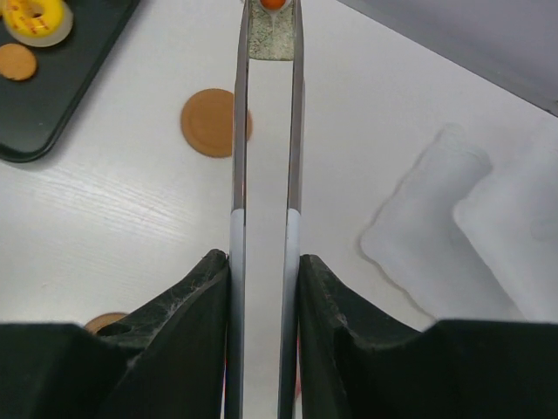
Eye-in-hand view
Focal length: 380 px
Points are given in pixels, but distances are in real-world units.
Point column 370, row 90 lies at a distance from point column 530, row 134 of about 292 mm.
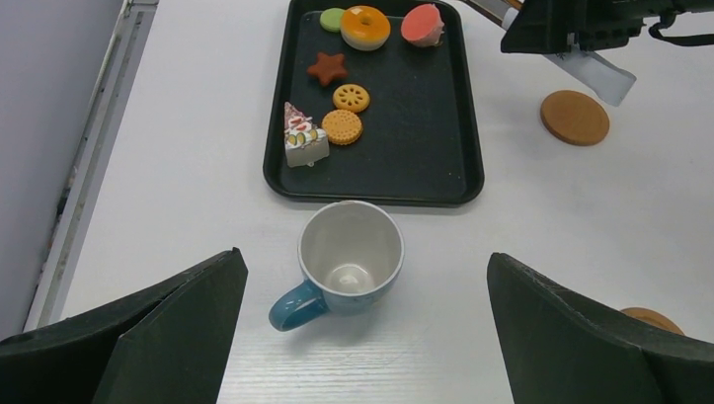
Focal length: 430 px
The blue cup near column 350, row 259 lies at a distance from point column 245, row 42 of about 352 mm.
